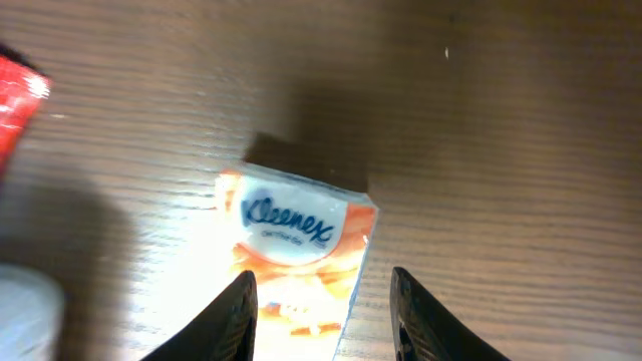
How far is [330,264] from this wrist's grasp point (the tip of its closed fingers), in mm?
13

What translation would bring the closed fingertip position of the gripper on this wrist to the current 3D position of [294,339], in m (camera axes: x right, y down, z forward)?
(-0.008, 0.020, 0.015)

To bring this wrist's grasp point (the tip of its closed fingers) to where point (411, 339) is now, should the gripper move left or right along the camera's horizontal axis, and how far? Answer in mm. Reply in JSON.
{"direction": "right", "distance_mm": 24}

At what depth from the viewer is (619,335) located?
14.8cm

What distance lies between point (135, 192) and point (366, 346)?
0.386 ft

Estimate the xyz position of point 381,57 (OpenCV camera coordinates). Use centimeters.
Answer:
(2.4, -4.7, 12.4)

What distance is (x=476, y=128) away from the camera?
13.0cm

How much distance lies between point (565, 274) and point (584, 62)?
89mm

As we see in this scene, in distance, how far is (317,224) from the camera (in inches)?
3.98

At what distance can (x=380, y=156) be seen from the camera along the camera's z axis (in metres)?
0.130

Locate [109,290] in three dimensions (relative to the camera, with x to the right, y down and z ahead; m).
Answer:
(-0.087, 0.046, 0.135)

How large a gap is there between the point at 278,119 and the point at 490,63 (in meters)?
0.086

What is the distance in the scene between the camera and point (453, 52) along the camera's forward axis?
125 millimetres

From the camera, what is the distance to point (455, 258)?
13.9cm

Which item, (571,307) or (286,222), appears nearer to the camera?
(286,222)

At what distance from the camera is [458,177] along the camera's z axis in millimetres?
133

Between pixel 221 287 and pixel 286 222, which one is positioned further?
pixel 221 287

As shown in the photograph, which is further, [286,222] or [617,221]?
[617,221]

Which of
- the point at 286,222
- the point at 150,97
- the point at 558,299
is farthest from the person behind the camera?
the point at 558,299

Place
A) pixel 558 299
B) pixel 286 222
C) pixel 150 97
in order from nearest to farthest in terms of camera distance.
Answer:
pixel 286 222, pixel 150 97, pixel 558 299

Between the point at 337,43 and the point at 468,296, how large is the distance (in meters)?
0.120

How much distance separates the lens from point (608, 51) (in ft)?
0.418

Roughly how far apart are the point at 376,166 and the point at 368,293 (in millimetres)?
55

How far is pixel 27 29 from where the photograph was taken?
0.386 feet

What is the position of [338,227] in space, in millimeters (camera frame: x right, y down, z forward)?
(6, 15, 102)

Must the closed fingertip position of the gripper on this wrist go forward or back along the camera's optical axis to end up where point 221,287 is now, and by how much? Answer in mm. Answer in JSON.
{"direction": "forward", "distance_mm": 42}

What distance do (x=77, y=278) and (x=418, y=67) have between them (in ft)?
0.532
